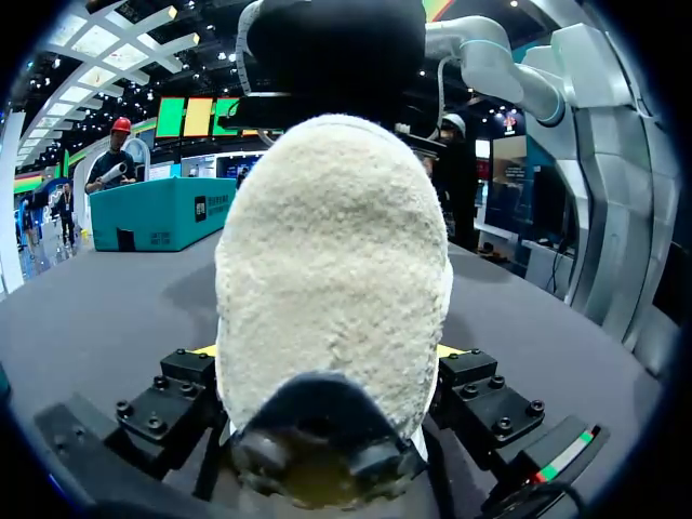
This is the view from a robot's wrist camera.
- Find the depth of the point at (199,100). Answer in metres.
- Looks like 3.738 metres.
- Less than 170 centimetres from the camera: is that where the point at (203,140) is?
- no
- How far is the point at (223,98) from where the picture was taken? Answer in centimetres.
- Roughly 403.1 centimetres.
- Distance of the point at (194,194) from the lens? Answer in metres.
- About 0.394 metres.
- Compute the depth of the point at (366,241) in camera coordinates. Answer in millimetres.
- 55 millimetres, roughly.
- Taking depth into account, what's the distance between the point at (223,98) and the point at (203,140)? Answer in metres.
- Around 1.163 metres.
